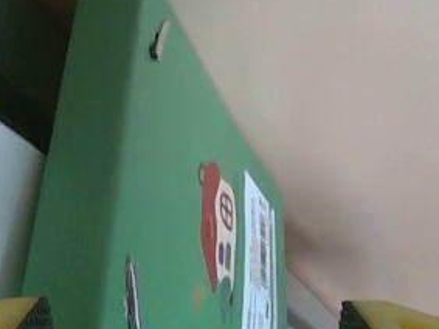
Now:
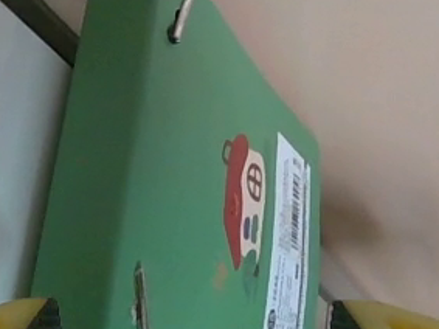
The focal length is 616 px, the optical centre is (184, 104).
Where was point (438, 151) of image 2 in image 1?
[403, 192]
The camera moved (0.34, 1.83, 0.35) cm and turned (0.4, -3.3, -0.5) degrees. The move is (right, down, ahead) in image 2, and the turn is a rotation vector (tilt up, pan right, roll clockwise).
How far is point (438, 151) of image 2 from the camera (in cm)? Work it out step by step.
Match in image 1: (403, 192)
Lens distortion: small
Without the rotation = (403, 192) rotated by (-0.4, 3.3, 0.5) degrees = (443, 201)
Disparity in y = 201 - 151 = 50 px
Pixels from centre = 201 - 104 = 97 px
Depth = (focal length · move down - pixels from centre · move ahead) / disparity = (616 · 1.83 - 97 · 0.35) / 50 = (1127.28 - 33.95) / 50 = 1093.33 / 50 = 21.9 cm
